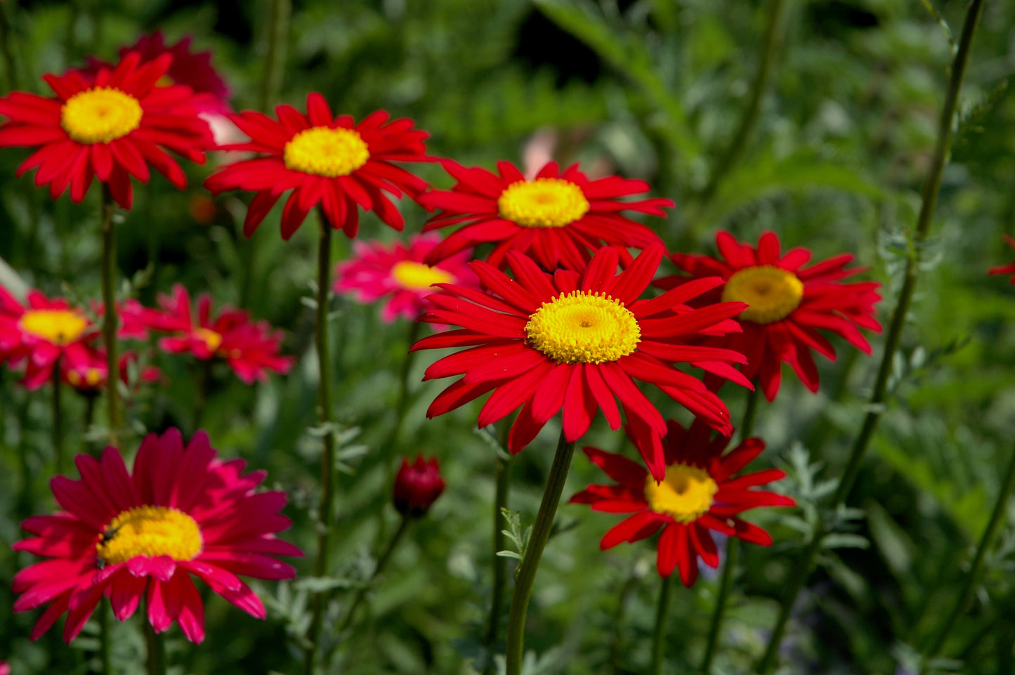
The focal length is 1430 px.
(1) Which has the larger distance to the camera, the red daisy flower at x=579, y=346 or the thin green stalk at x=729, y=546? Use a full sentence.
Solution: Of the red daisy flower at x=579, y=346 and the thin green stalk at x=729, y=546, the more remote from the camera is the thin green stalk.
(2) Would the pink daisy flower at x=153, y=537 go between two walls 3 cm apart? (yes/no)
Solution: No
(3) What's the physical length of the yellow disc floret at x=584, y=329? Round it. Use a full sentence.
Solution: Measured along its longest side, the yellow disc floret at x=584, y=329 is about 2 cm.
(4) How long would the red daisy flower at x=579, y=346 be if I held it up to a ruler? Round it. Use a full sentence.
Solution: End to end, the red daisy flower at x=579, y=346 spans about 6 cm.
